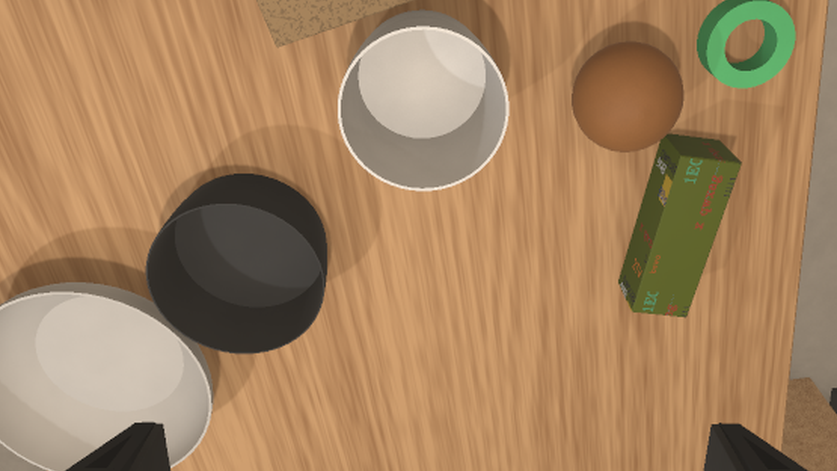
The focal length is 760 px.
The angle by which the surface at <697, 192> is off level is 0°.
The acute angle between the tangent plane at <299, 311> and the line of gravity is 4°.
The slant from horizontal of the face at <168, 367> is 0°.
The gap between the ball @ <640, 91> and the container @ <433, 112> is 45 mm.
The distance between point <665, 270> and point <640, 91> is 141 mm.
